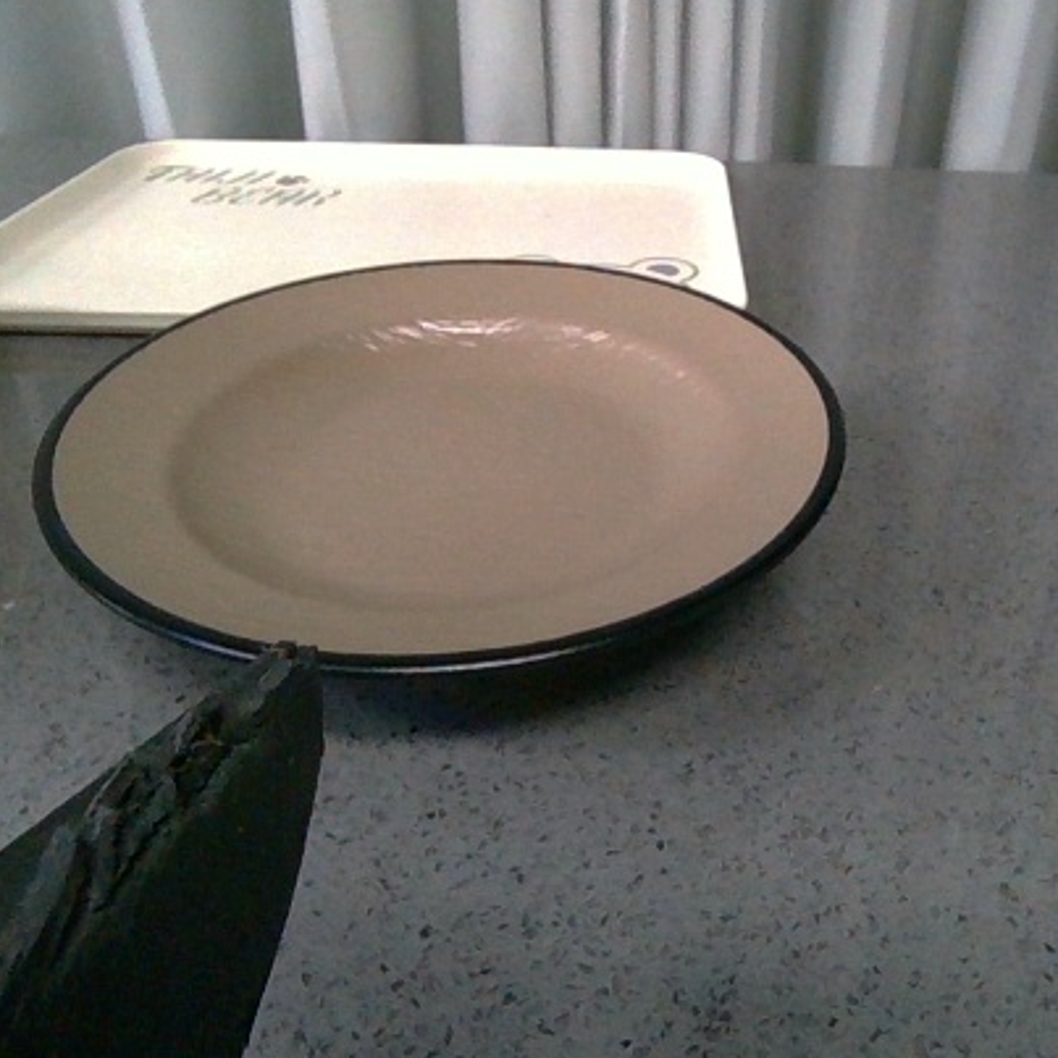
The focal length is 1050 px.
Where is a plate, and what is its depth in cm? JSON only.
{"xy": [437, 465], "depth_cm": 33.8}
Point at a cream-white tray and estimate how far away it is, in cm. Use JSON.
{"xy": [174, 229], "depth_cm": 58.7}
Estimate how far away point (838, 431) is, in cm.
30.1
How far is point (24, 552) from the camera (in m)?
0.325
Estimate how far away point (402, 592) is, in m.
0.286
